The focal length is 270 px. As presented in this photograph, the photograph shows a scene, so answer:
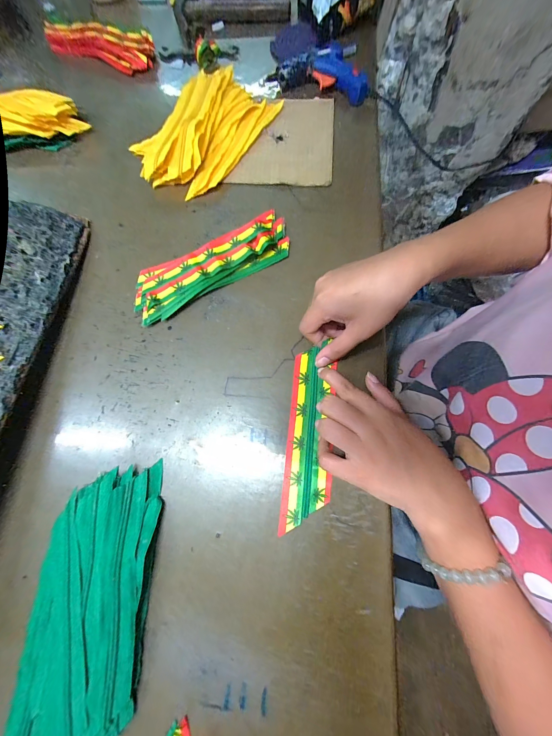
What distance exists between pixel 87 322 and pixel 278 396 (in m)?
0.236

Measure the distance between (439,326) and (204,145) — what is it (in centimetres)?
41.3

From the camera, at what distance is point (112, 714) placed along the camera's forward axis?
0.683ft

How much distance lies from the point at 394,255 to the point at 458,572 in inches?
9.85

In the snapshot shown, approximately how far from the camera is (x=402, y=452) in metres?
0.219

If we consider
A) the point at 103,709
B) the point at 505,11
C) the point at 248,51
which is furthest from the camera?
the point at 248,51

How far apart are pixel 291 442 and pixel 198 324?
0.543 ft

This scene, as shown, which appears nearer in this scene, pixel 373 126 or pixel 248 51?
pixel 373 126

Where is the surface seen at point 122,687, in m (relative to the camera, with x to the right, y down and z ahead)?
(-0.119, 0.249, 0.213)

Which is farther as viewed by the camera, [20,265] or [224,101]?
[224,101]

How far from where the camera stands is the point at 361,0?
41.4 centimetres

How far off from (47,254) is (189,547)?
0.360m

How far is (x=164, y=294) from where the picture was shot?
30.9 cm

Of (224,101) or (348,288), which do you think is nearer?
(348,288)

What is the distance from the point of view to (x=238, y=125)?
383mm

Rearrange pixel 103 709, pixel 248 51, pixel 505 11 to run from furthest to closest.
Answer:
pixel 248 51 > pixel 505 11 > pixel 103 709

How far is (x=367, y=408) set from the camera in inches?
9.60

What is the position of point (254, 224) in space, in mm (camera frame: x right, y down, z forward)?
(-25, -169, 322)

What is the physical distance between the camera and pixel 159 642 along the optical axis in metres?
0.232

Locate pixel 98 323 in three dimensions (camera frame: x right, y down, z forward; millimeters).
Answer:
(-204, -51, 314)

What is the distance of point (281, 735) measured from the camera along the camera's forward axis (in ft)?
0.711

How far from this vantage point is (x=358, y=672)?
0.744 ft

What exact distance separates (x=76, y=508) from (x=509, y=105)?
71.4 cm
